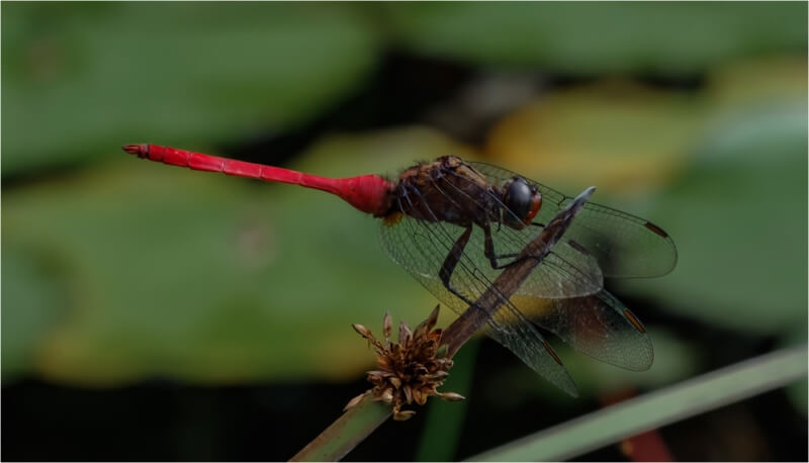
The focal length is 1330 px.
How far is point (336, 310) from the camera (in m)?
0.184
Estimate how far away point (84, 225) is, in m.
0.195
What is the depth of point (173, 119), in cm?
20.9
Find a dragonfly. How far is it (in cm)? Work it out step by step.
Pixel: (487, 241)
Edges: (123, 148), (645, 330)
Span in the image = √((645 − 123)² + (330 − 148)²) = 553 px
True span ≈ 6.4 cm
Depth = focal length × true span / span in the image = 1330 × 6.4 / 553 = 15.4 cm
